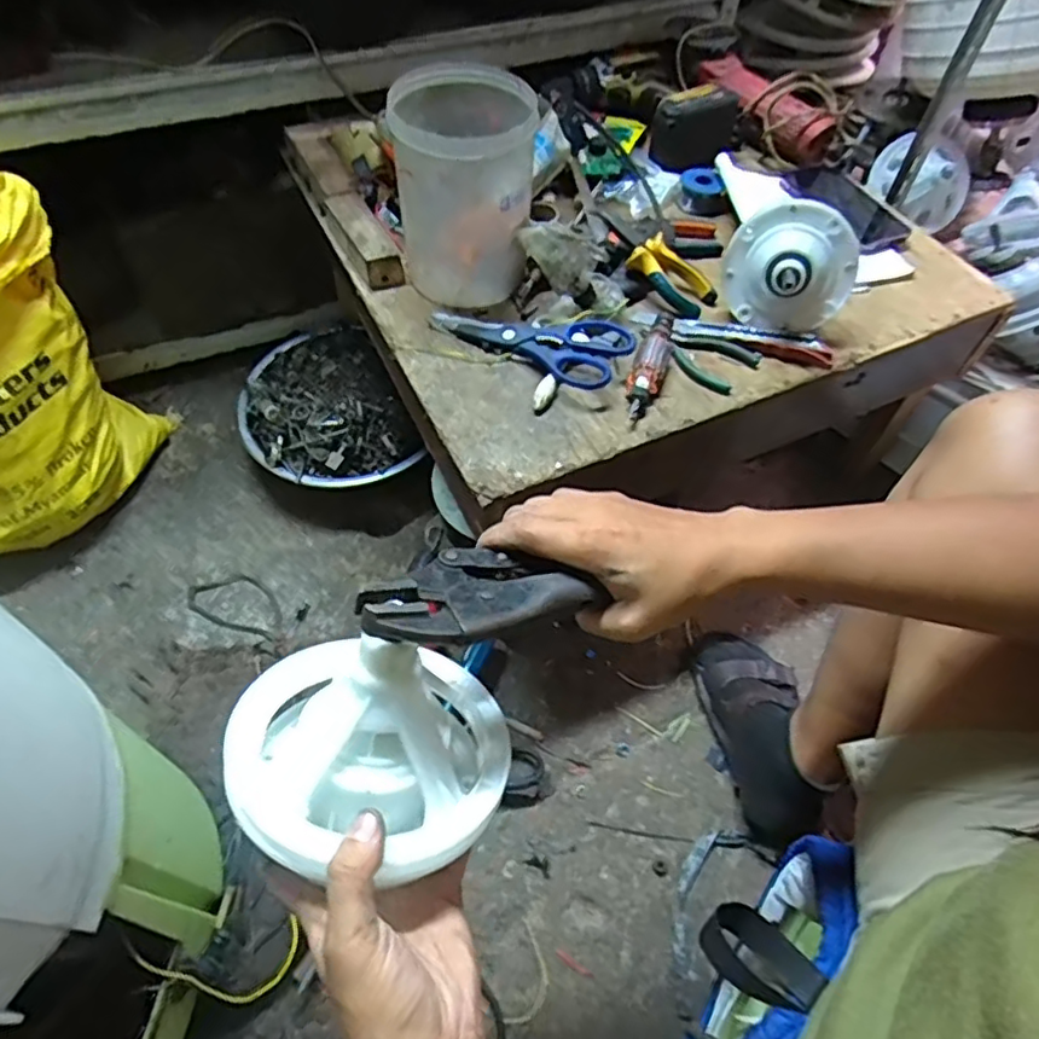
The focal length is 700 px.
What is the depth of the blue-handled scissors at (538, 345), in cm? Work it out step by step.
Opposite edges: (433, 326), (633, 334)
Physical span parallel to the image plane ≈ 19.8 cm
Apparent span = √((633 - 433)² + (334 - 326)²) = 200 px
Depth = focal length · physical span / apparent span = 700 · 19.8 / 200 = 69.3 cm
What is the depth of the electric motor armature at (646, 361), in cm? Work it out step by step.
Opposite edges: (667, 314), (631, 422)
Physical span parallel to the image plane ≈ 11.1 cm
Apparent span = √((667 - 631)² + (422 - 314)²) = 114 px
Depth = focal length · physical span / apparent span = 700 · 11.1 / 114 = 68.2 cm
